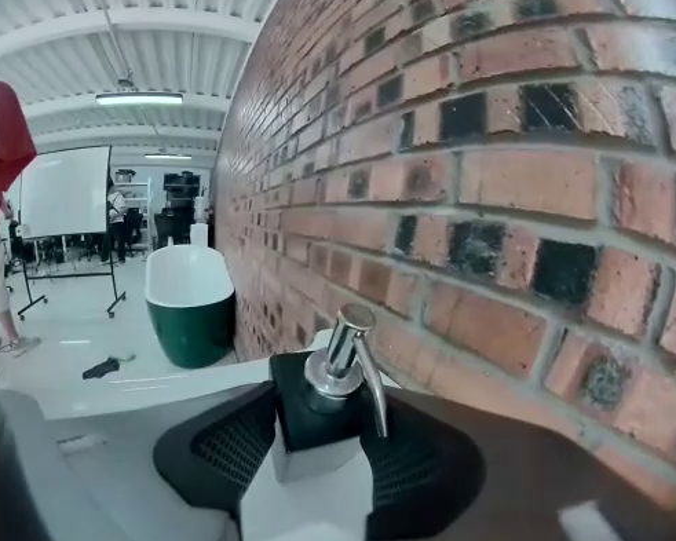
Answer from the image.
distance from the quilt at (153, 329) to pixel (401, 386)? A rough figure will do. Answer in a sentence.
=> I can't find the quilt in this picture.
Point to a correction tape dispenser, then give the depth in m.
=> I can't see the correction tape dispenser here.
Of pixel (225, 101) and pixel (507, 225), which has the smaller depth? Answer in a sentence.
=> That's pixel (507, 225).
